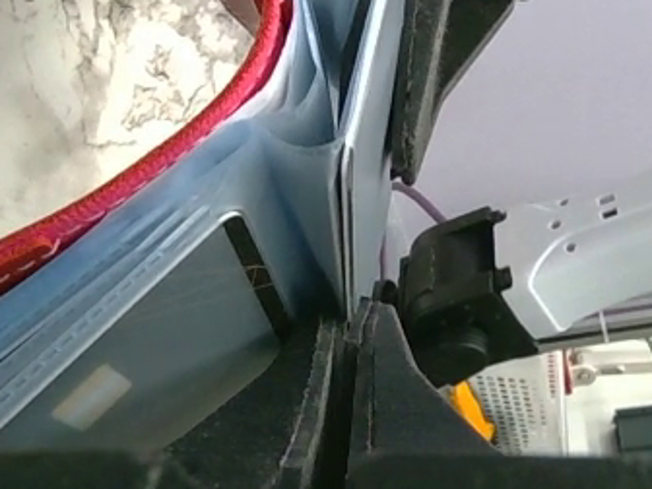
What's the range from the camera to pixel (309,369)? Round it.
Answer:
around 11 cm
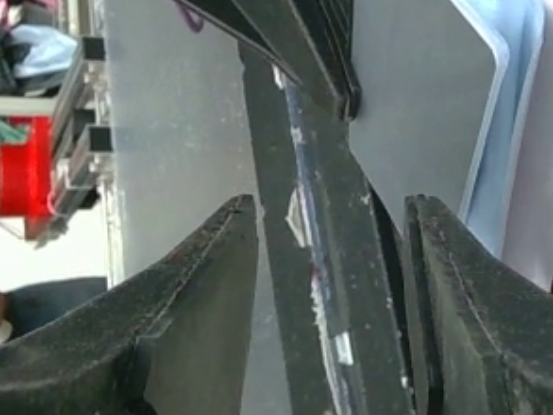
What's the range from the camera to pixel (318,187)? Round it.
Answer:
around 42 cm
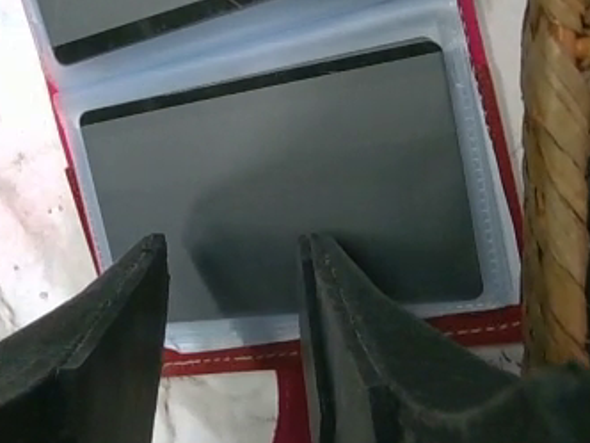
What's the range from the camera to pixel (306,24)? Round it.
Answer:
around 14 cm
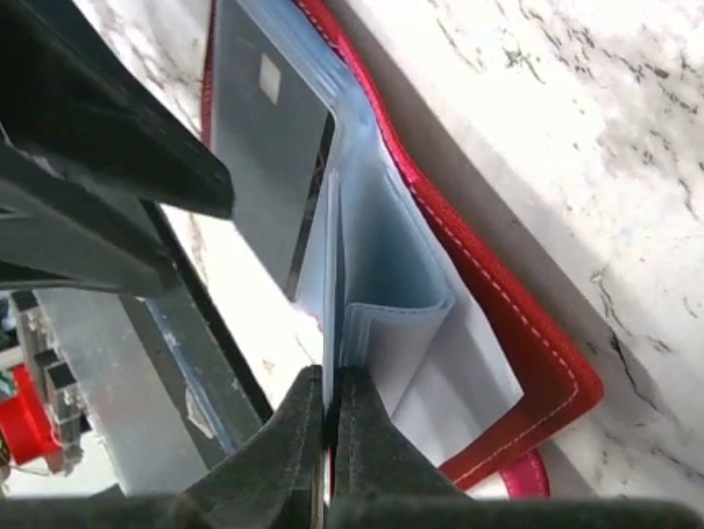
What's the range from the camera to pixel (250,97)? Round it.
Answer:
around 19 cm
